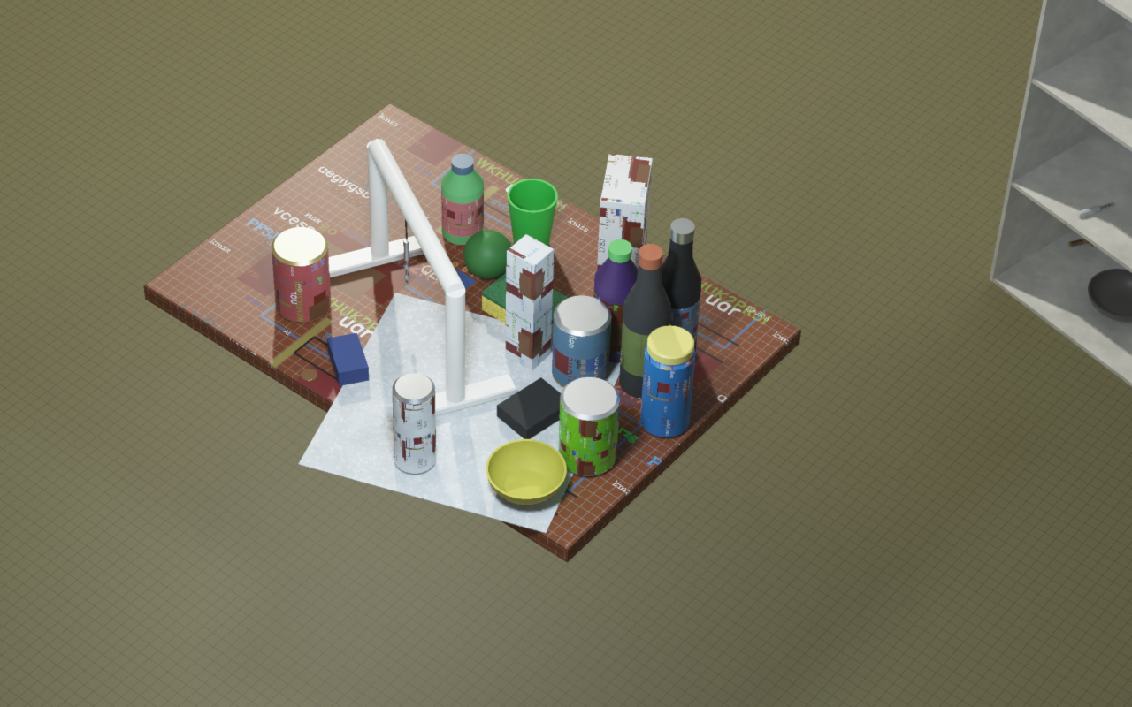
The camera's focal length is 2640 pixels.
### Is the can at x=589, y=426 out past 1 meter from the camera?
yes

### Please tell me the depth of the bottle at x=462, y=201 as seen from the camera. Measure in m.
approx. 3.57 meters

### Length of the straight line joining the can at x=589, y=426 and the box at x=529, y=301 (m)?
approx. 0.21 meters

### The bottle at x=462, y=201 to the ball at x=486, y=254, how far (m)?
approx. 0.09 meters

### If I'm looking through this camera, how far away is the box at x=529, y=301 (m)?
approx. 3.37 meters

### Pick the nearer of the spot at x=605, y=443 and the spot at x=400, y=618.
the spot at x=605, y=443

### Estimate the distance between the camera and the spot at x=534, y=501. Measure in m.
approx. 3.26 meters

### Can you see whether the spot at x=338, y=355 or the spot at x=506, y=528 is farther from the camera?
the spot at x=506, y=528

